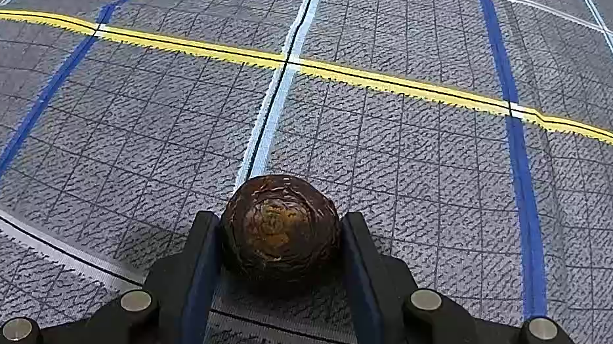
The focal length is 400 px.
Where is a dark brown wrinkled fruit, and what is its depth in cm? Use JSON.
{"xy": [280, 237], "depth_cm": 10.5}
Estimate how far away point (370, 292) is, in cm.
8.1
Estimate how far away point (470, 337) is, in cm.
6.3
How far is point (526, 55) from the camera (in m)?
0.186
